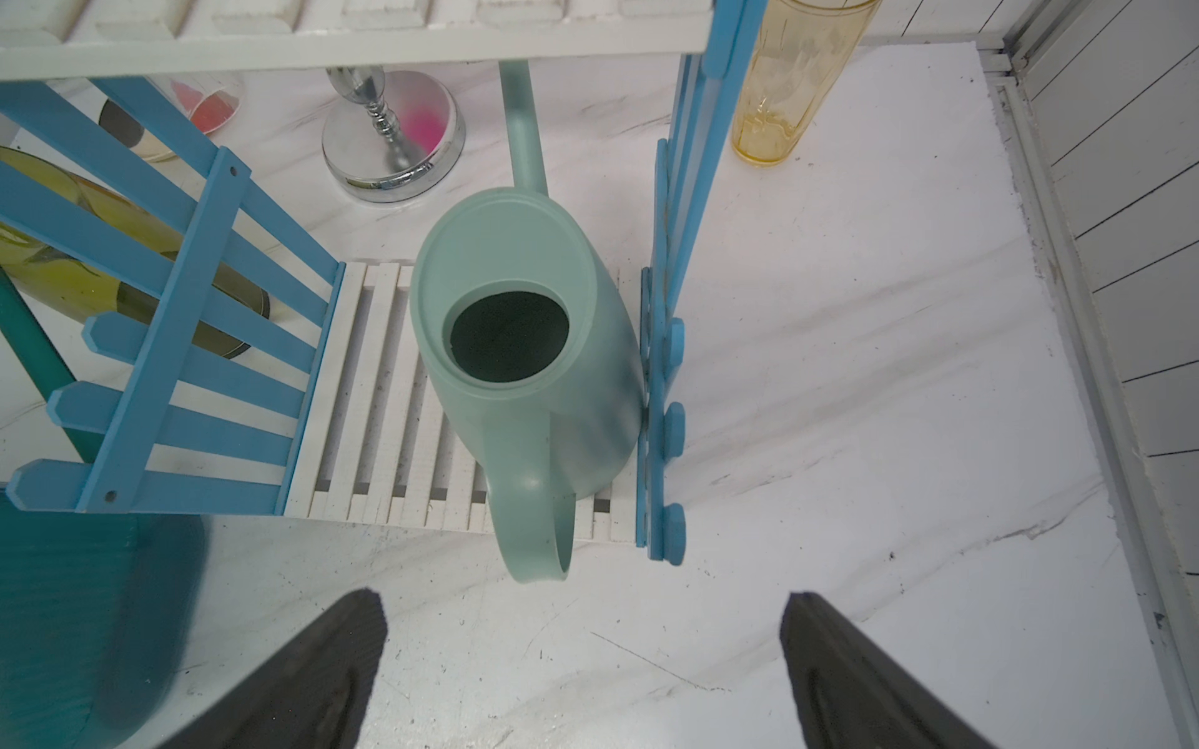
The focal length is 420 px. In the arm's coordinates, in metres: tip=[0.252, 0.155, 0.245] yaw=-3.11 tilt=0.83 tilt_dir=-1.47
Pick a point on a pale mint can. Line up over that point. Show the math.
Pale mint can: pixel (583, 402)
Where the gripper would land: (612, 567)
Gap right in the image ≈ -0.008 m
Gap up in the image ≈ 0.069 m
Image right, in the arm's axes = (cos(yaw), sin(yaw)) = (cos(-3.11), sin(-3.11)) = (-1.000, -0.032)
Image up, in the arm's axes = (-sin(yaw), cos(yaw)) = (0.032, -1.000)
Move = gap right * image right + gap up * image up = -0.008 * (-1.000, -0.032) + 0.069 * (0.032, -1.000) = (0.010, -0.069) m
Target = tip + move = (0.252, 0.155) + (0.010, -0.069) = (0.262, 0.086) m
Distance to move = sqrt(0.010^2 + (-0.069)^2) = 0.070 m
Lined up to begin with (within 0.02 m)? 0.070 >= 0.02, so no
